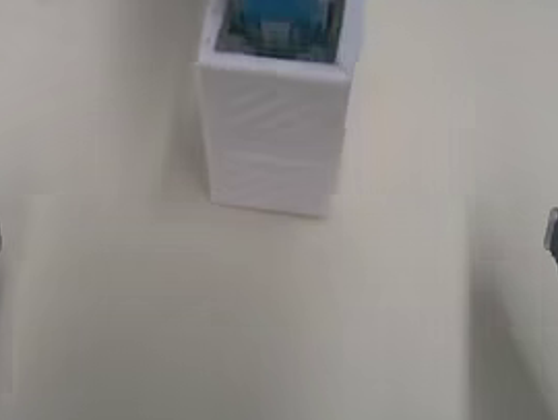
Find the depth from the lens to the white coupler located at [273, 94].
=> The camera is separated from the white coupler located at [273, 94] by 10.2cm.
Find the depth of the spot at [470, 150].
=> The camera is separated from the spot at [470, 150] by 13.7cm.
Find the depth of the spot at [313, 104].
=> The camera is separated from the spot at [313, 104] by 10.2cm.
